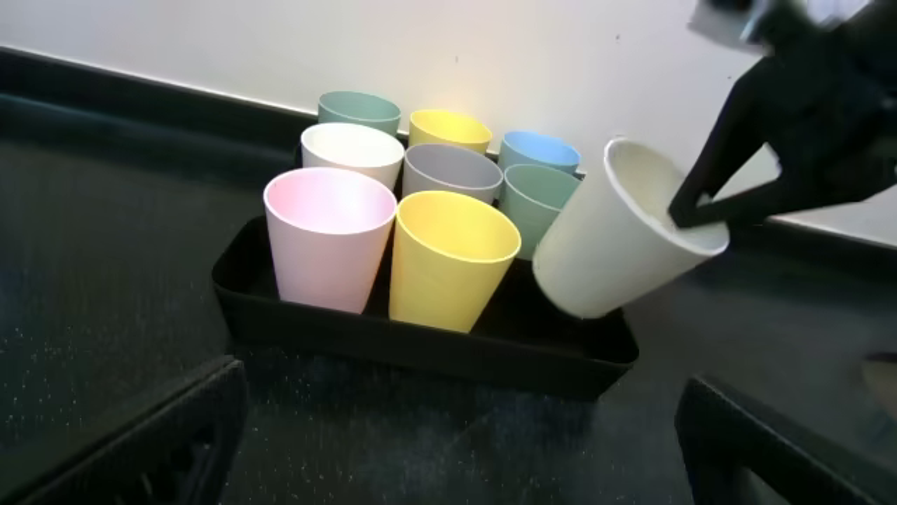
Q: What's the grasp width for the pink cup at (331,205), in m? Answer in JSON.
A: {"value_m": 0.068}
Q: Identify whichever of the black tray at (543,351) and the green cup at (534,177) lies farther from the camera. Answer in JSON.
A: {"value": "green cup"}
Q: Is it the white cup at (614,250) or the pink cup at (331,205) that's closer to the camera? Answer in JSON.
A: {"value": "white cup"}
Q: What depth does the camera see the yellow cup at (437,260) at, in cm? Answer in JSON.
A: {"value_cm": 26.2}
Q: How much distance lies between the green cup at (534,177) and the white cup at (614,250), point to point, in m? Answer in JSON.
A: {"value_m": 0.182}
